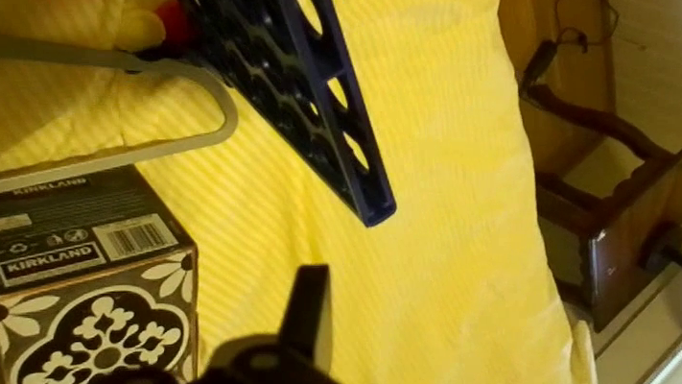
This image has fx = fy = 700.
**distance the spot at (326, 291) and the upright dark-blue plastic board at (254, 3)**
Around 150 mm

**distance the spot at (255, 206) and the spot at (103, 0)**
Around 199 mm

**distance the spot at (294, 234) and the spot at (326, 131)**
Around 342 mm

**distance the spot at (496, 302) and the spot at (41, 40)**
Around 600 mm

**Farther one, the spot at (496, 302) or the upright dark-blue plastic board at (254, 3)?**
The spot at (496, 302)

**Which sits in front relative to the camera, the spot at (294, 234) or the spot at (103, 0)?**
The spot at (103, 0)

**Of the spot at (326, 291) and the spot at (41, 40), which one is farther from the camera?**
The spot at (41, 40)

